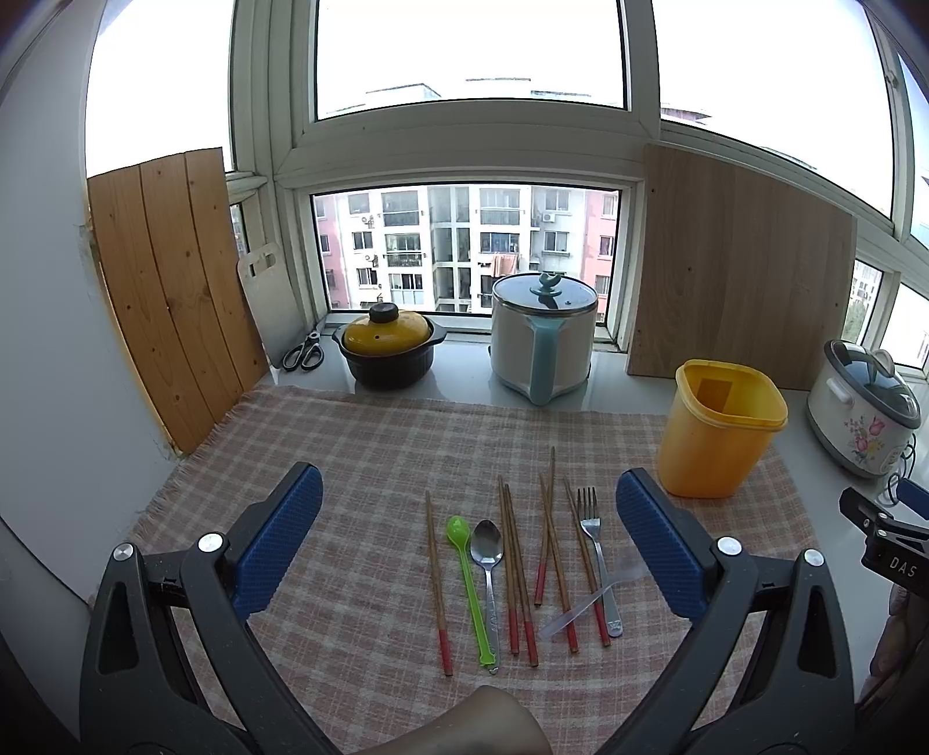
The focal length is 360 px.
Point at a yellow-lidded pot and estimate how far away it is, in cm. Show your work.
Pixel: (385, 331)
Edge pixels: (345, 329), (429, 329)
Apparent size = 429 − 345 = 84 px
Real size ≈ 14.1 cm
Depth = focal length × real size ÷ apparent size = 360 × 14.1 ÷ 84 = 60.4 cm
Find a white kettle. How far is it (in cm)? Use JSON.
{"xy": [543, 326], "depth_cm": 46.4}
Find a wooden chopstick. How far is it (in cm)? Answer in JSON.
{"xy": [430, 538], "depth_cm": 34.9}
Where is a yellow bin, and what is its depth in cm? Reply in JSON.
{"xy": [695, 455], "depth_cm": 32.7}
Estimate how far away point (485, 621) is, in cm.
26.9
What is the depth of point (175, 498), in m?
0.358
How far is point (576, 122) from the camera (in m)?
0.465
